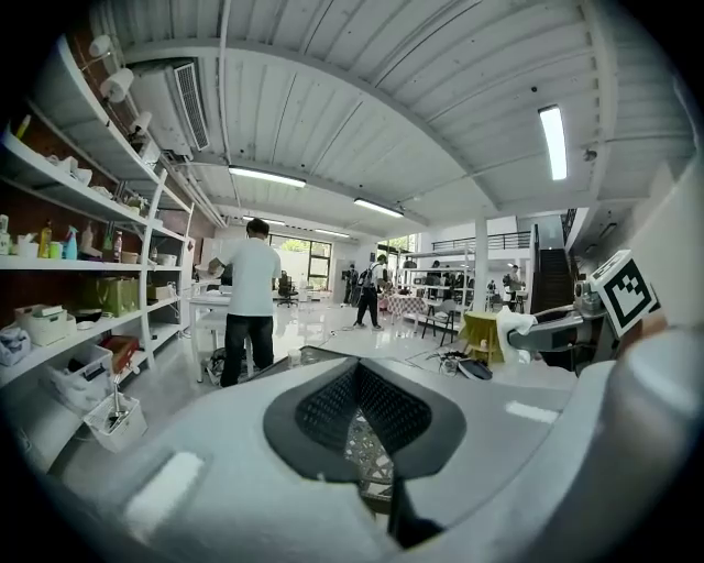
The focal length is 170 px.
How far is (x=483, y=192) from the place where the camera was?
2259mm

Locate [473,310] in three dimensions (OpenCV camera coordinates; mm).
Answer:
(2662, 741, 3213)

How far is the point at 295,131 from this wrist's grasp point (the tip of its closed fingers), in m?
2.63

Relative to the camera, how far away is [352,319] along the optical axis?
4156mm

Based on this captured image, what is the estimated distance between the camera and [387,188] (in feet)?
10.00

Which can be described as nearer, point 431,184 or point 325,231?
point 431,184

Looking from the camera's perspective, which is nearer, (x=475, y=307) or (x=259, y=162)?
(x=259, y=162)

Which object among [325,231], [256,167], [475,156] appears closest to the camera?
[475,156]

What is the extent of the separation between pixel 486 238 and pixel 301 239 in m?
5.03

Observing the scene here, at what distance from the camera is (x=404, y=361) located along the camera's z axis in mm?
2045

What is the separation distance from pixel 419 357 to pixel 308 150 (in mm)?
3444

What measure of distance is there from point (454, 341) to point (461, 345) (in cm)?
22.0

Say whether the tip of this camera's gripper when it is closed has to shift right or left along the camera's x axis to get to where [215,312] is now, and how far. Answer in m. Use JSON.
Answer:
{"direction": "left", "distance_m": 1.495}

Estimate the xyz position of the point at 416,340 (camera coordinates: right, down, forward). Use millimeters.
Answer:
(1150, 1165, 2864)

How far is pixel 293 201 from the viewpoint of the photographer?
3881mm

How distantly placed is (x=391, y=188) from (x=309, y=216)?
2543mm

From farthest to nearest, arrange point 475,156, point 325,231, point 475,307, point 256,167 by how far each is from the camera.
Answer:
point 325,231 > point 475,307 > point 256,167 > point 475,156

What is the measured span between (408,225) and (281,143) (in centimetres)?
412.1

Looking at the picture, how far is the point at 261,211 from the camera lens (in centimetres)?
394.4

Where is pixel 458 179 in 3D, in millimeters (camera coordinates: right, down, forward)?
(1676, -1581, 2199)

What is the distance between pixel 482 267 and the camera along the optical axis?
3.11m

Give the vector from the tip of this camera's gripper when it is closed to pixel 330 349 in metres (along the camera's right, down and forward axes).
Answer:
(-0.353, 0.997, 2.198)

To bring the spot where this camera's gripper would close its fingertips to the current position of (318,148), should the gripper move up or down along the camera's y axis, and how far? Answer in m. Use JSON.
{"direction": "up", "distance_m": 1.942}

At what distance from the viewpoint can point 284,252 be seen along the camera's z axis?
16.109ft

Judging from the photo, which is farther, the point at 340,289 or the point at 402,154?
the point at 340,289

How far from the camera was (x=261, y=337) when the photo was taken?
4.007ft

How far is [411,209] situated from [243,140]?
12.183 feet
